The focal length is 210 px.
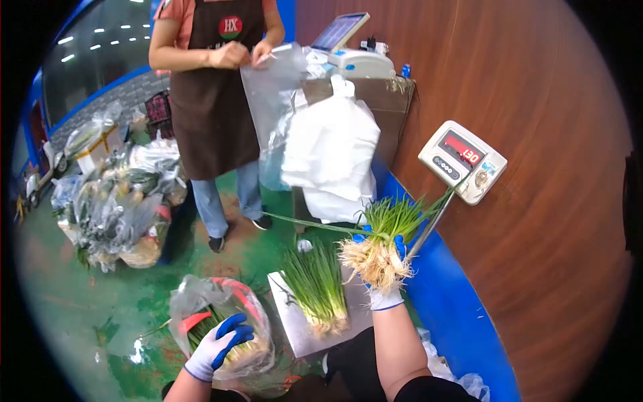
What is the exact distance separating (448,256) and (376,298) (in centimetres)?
53.0

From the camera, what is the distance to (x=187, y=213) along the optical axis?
117.2 cm

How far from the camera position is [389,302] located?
34.7 cm

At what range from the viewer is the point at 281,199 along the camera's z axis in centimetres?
146.6

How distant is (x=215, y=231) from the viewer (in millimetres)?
1077

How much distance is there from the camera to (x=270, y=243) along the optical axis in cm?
122.4

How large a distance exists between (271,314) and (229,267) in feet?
1.200

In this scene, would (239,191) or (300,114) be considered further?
(239,191)

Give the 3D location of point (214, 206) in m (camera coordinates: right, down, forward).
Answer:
(-0.573, 0.021, 0.969)

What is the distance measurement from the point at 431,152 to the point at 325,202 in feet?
1.528

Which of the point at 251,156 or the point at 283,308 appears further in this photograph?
the point at 251,156

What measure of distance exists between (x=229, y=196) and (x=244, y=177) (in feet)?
1.674

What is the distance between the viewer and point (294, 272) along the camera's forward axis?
2.830ft

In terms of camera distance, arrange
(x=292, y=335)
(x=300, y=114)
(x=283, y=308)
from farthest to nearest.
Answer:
(x=283, y=308) > (x=292, y=335) > (x=300, y=114)

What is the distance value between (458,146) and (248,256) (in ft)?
3.739

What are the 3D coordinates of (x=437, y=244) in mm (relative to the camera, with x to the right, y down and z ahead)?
(479, 177, 767)

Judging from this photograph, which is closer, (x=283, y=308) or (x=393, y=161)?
(x=283, y=308)

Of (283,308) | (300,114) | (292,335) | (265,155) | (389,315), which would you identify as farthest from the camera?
(265,155)

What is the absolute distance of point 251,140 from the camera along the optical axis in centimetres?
82.8

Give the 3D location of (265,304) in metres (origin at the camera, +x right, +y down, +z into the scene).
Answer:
(-0.296, 0.512, 0.921)

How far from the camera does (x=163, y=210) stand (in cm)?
89.9

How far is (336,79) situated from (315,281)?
0.785 meters

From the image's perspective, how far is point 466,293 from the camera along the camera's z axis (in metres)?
0.606
